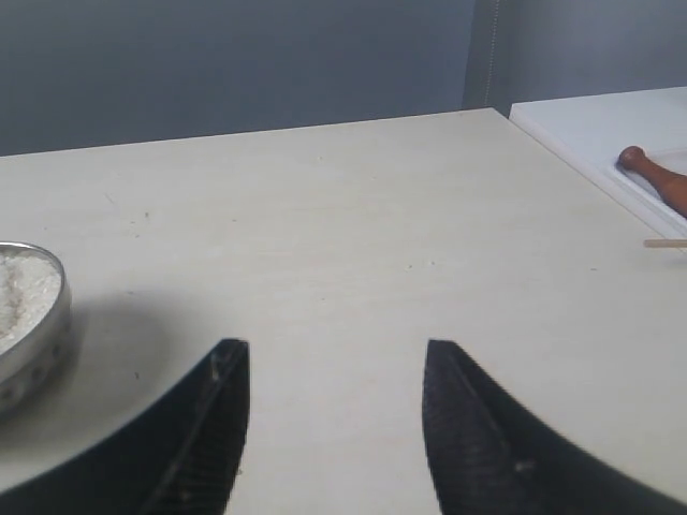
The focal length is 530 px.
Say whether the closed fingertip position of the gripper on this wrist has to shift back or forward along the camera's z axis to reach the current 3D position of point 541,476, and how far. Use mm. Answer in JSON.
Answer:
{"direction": "back", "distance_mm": 52}

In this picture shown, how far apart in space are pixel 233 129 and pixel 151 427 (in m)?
0.877

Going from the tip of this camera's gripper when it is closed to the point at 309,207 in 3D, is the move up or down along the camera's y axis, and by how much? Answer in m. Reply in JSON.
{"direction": "up", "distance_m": 0.059}

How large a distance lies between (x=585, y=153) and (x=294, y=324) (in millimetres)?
388

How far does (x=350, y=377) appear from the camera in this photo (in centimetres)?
34.0

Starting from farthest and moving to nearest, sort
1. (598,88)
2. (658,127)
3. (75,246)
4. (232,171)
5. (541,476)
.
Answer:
(598,88), (658,127), (232,171), (75,246), (541,476)

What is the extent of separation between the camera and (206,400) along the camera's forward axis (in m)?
0.087

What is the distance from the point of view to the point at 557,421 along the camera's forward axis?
1.019ft

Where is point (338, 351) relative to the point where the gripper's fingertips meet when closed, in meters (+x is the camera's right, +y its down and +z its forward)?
(-0.002, 0.047, 0.239)

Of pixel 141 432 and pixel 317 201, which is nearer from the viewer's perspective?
pixel 141 432

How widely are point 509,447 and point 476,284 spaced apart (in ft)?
1.142

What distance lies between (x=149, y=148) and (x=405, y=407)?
458 millimetres

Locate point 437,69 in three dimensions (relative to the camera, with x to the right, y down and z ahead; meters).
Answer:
(0.175, -0.305, 0.976)

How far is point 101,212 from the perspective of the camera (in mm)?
513

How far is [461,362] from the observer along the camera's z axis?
0.104 m

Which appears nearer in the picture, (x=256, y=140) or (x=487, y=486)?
(x=487, y=486)

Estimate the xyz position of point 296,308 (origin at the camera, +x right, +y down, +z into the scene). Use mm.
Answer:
(-34, 55, 395)

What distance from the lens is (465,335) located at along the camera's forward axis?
36.9 centimetres

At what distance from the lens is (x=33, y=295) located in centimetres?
32.9

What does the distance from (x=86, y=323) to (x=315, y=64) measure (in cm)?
63.8

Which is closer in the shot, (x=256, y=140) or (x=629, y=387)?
(x=629, y=387)

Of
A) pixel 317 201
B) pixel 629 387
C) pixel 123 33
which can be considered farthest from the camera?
pixel 123 33

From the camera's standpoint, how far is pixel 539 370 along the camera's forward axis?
13.47 inches

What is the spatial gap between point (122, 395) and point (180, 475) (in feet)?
0.963

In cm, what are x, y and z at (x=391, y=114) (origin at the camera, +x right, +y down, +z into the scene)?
(9.3, -22.8, 99.5)

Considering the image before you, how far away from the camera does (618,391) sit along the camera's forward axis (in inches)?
12.91

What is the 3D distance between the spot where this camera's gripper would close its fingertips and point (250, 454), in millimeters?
205
